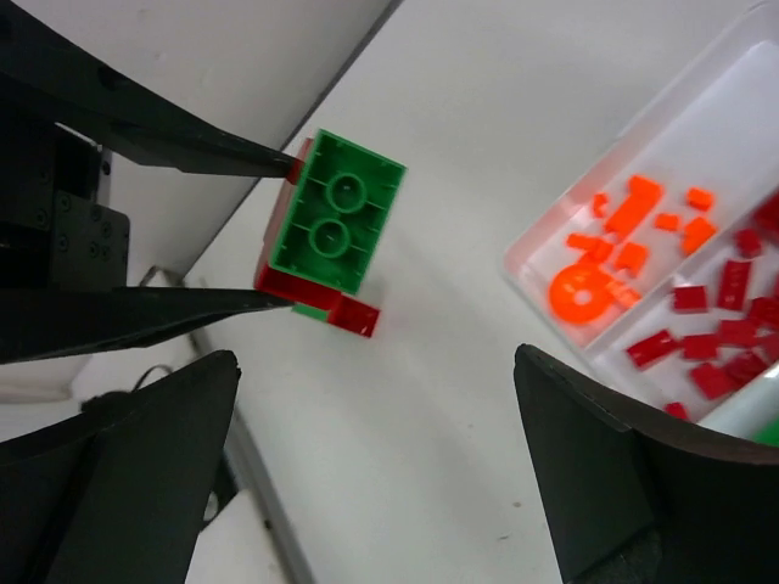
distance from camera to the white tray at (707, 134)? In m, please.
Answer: 0.361 m
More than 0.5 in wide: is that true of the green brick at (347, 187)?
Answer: yes
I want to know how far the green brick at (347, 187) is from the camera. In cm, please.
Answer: 16.3 cm
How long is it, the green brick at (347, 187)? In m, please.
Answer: 0.048 m
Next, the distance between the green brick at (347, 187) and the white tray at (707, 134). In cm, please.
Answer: 33.4 cm
